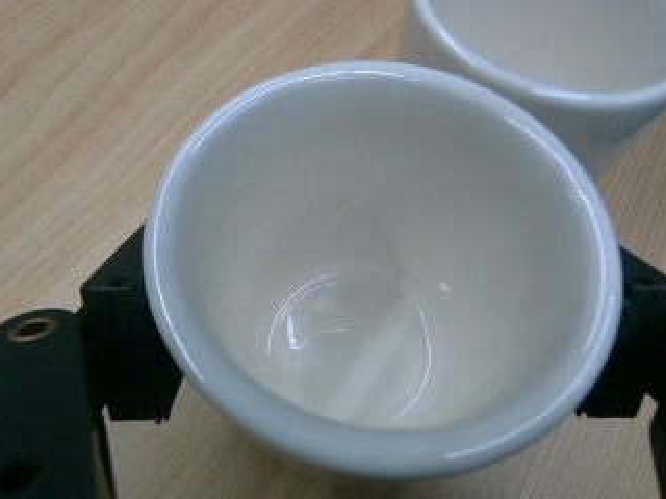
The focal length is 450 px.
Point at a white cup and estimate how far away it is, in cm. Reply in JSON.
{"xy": [381, 256], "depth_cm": 12.1}
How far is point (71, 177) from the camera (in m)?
0.153
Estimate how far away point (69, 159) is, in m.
0.156
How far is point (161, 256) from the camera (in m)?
0.075
